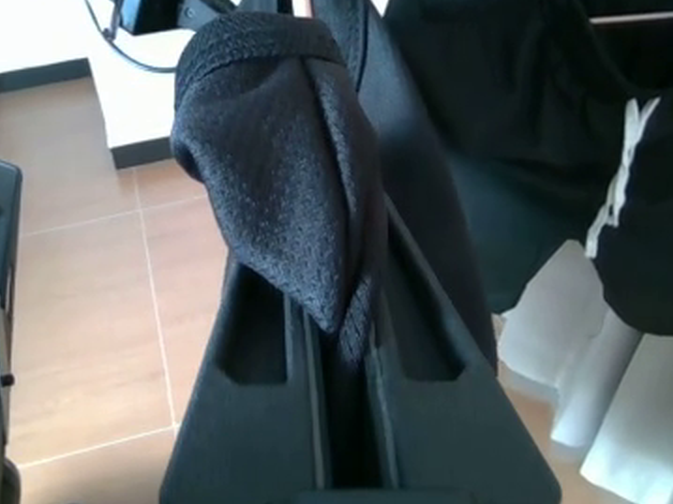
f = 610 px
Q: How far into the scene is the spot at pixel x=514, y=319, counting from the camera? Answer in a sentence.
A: The range from the camera to the spot at pixel x=514, y=319 is 135.7 cm.
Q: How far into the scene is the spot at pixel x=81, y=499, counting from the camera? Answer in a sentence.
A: The range from the camera to the spot at pixel x=81, y=499 is 114.9 cm.
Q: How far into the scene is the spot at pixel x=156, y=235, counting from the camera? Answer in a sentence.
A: The range from the camera to the spot at pixel x=156, y=235 is 175.0 cm.
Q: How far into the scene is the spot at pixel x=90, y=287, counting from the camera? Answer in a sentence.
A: The range from the camera to the spot at pixel x=90, y=287 is 158.1 cm.
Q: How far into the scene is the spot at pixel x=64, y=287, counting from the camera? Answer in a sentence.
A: The range from the camera to the spot at pixel x=64, y=287 is 157.9 cm.
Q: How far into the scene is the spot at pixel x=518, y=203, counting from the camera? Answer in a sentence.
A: The range from the camera to the spot at pixel x=518, y=203 is 62.1 cm.
